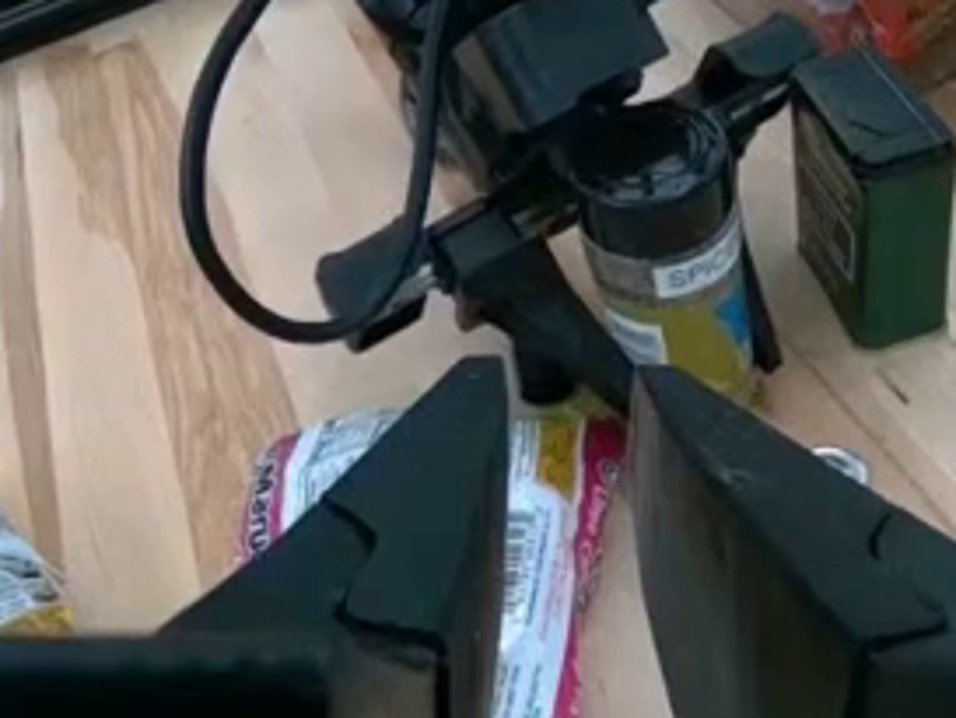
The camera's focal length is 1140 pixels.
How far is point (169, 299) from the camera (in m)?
0.474
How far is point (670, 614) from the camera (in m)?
0.090
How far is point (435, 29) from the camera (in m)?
0.338
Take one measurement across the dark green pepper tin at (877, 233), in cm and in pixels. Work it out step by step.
Real span ≈ 9.4 cm
Opposite edges: (866, 54), (885, 344)
Span in pixels = sqrt((885 - 866)^2 + (344 - 54)^2) = 291 px
